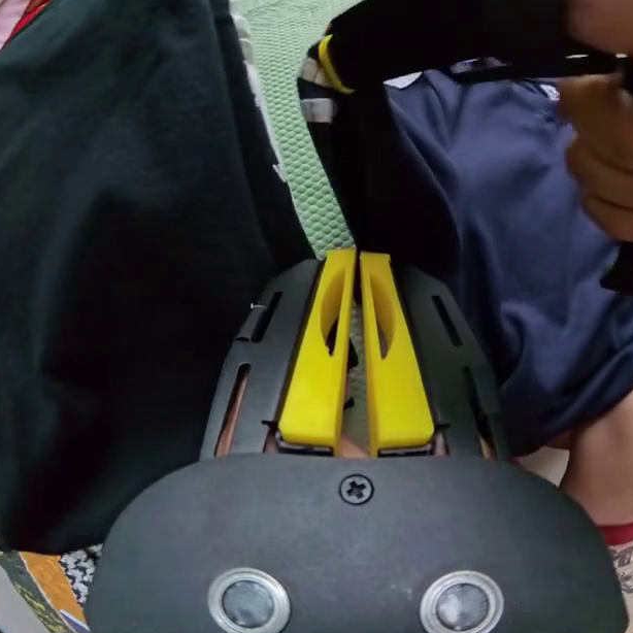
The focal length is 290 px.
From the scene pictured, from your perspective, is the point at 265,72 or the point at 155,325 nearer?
the point at 155,325

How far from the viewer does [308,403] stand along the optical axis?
7.4 centimetres

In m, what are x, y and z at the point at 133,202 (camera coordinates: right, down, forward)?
(-0.080, -0.045, 0.106)

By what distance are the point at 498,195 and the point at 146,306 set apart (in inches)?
12.17

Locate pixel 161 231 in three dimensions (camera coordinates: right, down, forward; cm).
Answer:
(-6.7, -3.4, 11.2)

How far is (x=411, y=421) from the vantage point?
6.8 cm

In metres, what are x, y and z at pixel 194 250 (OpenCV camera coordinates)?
(-0.054, -0.027, 0.119)

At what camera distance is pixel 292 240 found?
17.6 cm

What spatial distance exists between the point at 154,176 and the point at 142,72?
6.3 cm

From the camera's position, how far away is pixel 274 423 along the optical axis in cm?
7.2

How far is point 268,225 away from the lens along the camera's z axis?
0.16 m

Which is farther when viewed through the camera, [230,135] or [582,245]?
[582,245]

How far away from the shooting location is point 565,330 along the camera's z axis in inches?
9.19

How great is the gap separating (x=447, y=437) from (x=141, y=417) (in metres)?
0.13

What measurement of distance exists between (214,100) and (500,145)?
29.5 cm

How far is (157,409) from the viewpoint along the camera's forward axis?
0.13 m

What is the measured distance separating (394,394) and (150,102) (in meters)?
0.16

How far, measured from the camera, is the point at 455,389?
0.07 m

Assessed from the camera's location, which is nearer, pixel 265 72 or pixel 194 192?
pixel 194 192

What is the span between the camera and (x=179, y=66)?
0.10 meters

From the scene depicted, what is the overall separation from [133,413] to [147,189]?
103 millimetres
